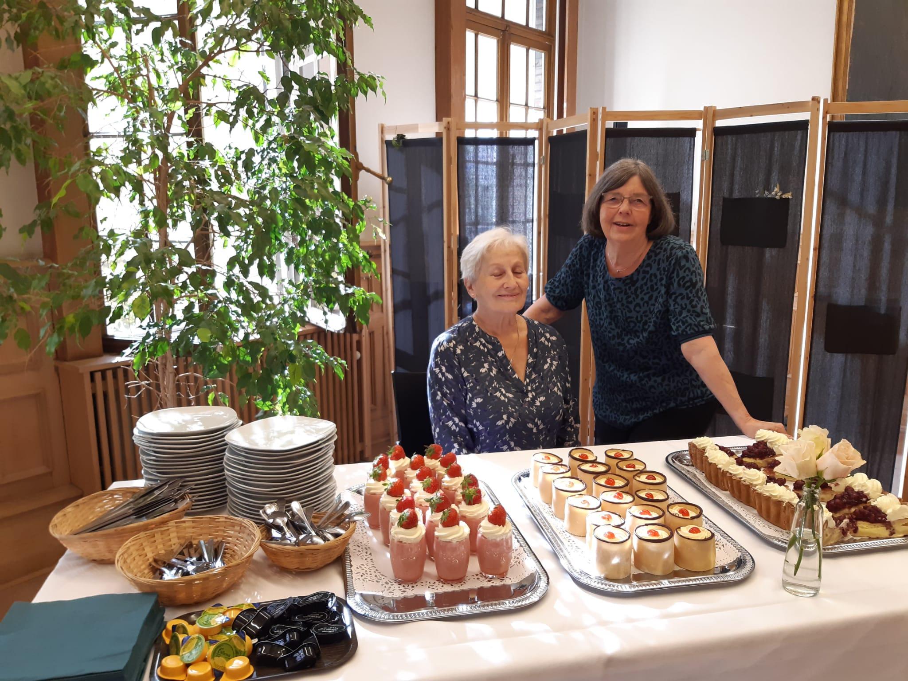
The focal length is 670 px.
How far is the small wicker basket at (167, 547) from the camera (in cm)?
128.0
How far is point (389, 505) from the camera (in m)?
1.445
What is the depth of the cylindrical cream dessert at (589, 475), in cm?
167.1
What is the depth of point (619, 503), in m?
1.494
